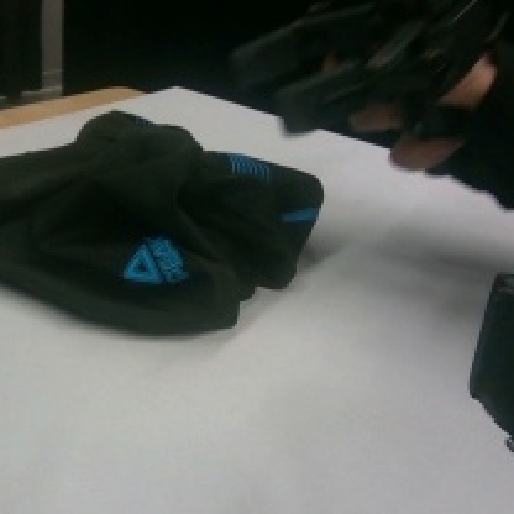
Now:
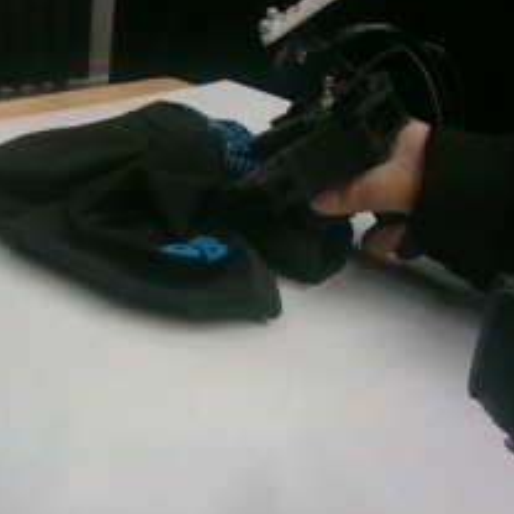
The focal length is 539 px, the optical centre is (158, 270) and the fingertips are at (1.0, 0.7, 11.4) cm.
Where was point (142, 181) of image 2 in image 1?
[101, 194]
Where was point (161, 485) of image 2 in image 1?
[146, 491]
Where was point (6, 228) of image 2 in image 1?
out of view
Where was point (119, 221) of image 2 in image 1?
[81, 238]
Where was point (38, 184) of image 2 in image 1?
out of view
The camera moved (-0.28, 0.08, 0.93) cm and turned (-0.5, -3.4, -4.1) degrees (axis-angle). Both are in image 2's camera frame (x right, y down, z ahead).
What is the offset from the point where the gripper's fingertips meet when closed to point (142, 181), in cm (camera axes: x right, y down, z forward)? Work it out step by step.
Same point in image 1: (101, 194)
Lens distortion: small
Corrected for the turn = (101, 194) rotated by (0.5, 3.4, 4.1) degrees = (139, 187)
Parallax in y = 187 − 181 = 6 px, too small to triangulate
Estimated depth ≈ 32.1 cm
Right of the camera = (x − centre x) × depth / focal length = (142 − 158) × 32.1 / 539 = -1.0 cm
Down from the camera = (y − centre y) × depth / focal length = (181 − 270) × 32.1 / 539 = -5.3 cm
From the fingertips = (right, down, depth) − fingertips = (-1.0, -5.3, 32.1) − (1.0, 0.7, 11.4) = (-2.0, -6.0, 20.7) cm
If I closed now, would that point be between the fingertips? no
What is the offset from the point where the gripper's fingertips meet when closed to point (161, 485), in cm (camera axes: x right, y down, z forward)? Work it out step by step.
Same point in image 1: (146, 491)
Lens distortion: small
Corrected for the turn = (146, 491) rotated by (0.5, 3.4, 4.1) degrees = (162, 485)
Parallax in x = 162 − 161 = 1 px, too small to triangulate
Estimated depth ≈ 19.8 cm
Right of the camera = (x − centre x) × depth / focal length = (161 − 158) × 19.8 / 539 = 0.1 cm
Down from the camera = (y − centre y) × depth / focal length = (485 − 270) × 19.8 / 539 = 7.9 cm
From the fingertips = (right, down, depth) − fingertips = (0.1, 7.9, 19.8) − (1.0, 0.7, 11.4) = (-0.9, 7.2, 8.4) cm
If I closed now, would that point be between the fingertips? no
